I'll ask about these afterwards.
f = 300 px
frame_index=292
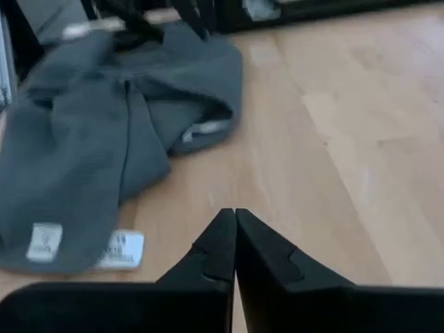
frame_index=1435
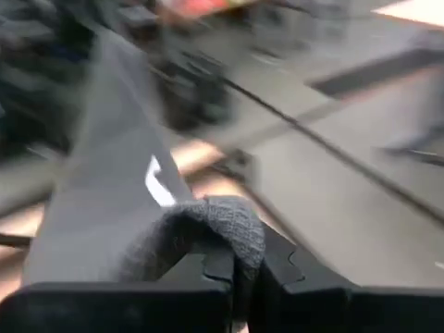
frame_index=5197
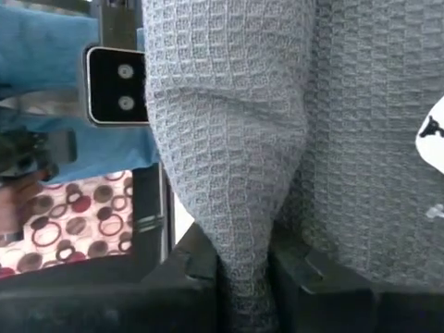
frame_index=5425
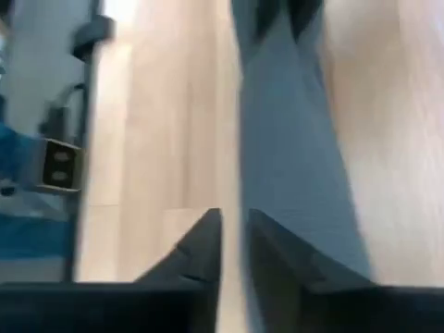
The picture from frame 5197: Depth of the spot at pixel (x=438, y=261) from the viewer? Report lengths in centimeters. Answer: 7.9 centimetres
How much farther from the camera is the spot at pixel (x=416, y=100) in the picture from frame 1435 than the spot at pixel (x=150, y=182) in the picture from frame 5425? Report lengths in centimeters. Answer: 232.7 centimetres
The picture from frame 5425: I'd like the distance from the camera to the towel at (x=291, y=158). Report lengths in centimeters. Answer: 22.0 centimetres
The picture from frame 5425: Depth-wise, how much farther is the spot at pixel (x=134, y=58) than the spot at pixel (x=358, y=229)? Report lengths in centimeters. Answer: 10.1 centimetres
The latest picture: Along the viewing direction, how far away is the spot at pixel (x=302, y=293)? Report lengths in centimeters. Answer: 5.9 centimetres
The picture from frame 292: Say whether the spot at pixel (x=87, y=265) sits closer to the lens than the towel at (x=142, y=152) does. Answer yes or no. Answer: yes
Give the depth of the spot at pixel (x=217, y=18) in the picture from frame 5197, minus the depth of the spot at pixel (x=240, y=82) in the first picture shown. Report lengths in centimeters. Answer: -30.1 centimetres
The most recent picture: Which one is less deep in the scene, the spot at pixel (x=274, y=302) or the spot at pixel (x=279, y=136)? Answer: the spot at pixel (x=274, y=302)
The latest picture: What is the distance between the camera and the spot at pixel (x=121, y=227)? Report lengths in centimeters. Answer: 26.5 centimetres
